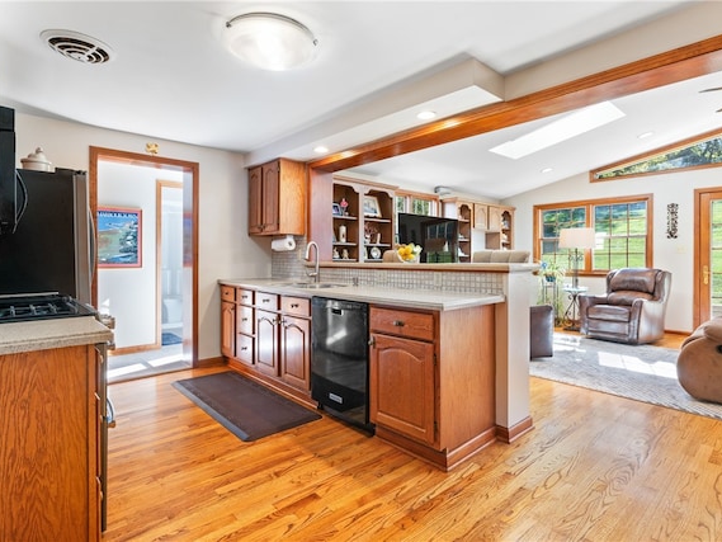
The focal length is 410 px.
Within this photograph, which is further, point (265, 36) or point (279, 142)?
point (279, 142)

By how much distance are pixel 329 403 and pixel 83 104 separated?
289cm

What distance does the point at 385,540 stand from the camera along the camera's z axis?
168 centimetres

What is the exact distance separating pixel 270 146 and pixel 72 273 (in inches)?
92.8

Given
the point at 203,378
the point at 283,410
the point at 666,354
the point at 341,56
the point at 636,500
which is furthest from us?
the point at 666,354

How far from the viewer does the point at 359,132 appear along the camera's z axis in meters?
3.28

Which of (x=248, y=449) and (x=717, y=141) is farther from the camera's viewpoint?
(x=717, y=141)

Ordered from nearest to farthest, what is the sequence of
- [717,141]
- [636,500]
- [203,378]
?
[636,500] → [203,378] → [717,141]

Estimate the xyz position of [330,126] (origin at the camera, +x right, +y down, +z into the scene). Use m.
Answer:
(-0.25, -1.19, 3.37)

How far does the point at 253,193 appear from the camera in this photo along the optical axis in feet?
14.8

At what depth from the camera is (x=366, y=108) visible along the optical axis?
3036 mm

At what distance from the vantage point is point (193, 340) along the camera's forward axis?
13.8 feet

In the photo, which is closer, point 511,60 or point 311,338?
point 511,60

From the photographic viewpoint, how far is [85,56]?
7.67 feet

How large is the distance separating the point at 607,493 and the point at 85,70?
3.77 m

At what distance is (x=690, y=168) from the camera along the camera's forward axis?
603cm

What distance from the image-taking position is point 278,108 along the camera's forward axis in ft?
10.5

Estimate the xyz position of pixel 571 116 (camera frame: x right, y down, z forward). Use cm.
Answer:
(239, -176, 473)

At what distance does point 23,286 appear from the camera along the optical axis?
2.12 m

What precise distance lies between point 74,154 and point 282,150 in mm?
1773

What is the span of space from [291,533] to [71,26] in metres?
2.66

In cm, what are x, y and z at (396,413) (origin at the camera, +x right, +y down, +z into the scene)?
(21, 84, 243)

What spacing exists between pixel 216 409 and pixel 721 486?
10.00 feet
